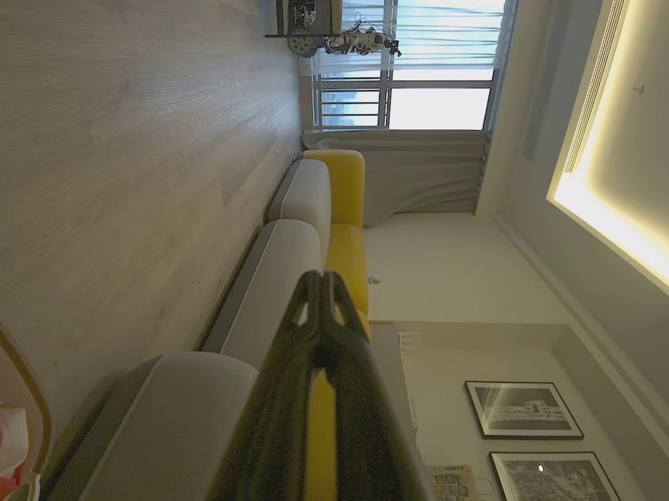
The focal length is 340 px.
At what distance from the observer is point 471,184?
3.997 meters

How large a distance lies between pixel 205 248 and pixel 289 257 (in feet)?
1.430

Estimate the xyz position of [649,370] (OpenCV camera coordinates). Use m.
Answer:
(1.966, 0.755, 2.092)

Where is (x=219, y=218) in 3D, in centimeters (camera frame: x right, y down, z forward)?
(-46.5, -13.2, 135.9)

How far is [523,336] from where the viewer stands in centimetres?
265.2

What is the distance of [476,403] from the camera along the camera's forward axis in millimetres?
2304

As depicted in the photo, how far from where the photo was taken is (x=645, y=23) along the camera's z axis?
7.864ft

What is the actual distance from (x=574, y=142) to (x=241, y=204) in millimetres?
3040

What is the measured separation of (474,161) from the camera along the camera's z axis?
3.884 meters

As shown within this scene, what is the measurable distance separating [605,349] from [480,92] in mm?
2798

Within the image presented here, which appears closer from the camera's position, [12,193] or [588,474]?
[12,193]

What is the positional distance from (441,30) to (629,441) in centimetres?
364.5

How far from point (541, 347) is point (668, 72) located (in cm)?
219.1

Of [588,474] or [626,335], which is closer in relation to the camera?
[588,474]

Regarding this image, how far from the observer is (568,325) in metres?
2.567

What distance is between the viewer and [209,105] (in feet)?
4.004

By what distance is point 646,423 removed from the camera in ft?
6.170

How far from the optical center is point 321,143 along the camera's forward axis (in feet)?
11.939

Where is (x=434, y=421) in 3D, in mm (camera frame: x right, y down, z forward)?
(636, 1095, 2201)

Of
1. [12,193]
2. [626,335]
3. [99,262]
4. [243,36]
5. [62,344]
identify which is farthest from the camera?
[626,335]

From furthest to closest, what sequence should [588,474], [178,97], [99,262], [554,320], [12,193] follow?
[554,320] → [588,474] → [178,97] → [99,262] → [12,193]

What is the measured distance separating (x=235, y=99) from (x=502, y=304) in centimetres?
248.0

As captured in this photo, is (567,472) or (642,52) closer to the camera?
(567,472)
